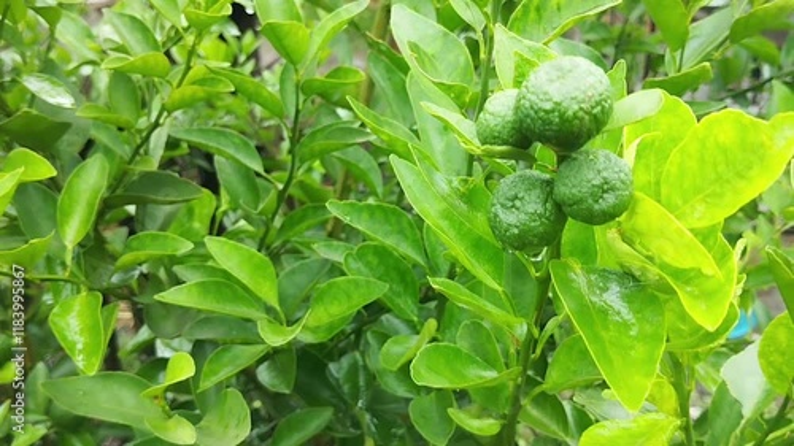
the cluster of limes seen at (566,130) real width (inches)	2.5
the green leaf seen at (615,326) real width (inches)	1.5
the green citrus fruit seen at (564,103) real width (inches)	1.6
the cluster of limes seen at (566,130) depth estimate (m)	0.531
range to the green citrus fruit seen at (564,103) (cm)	52.6
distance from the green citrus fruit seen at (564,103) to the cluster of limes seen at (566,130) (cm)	1.2
